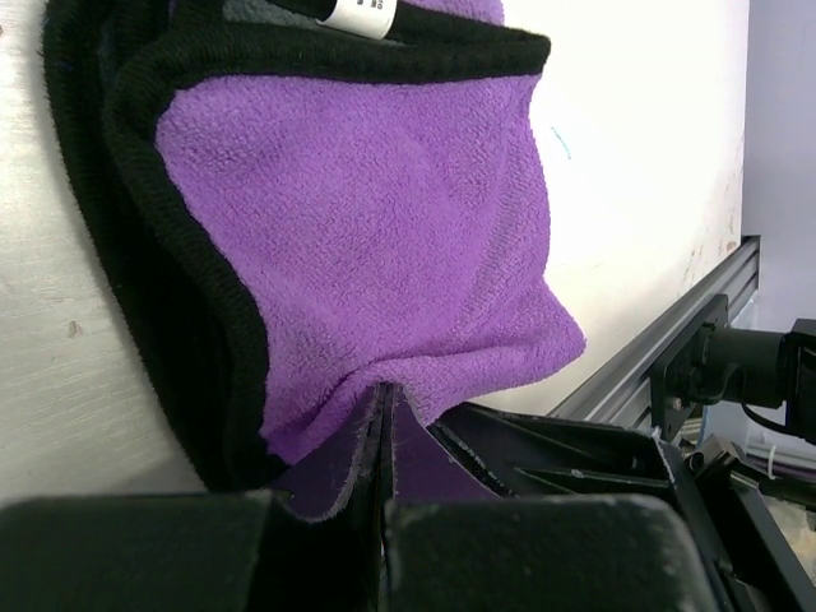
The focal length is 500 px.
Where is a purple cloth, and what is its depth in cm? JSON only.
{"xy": [378, 216], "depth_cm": 13.9}
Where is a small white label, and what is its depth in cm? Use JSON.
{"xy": [358, 19], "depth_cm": 12.0}
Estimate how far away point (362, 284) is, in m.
0.139
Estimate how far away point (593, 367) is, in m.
0.296
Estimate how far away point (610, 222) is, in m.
0.295
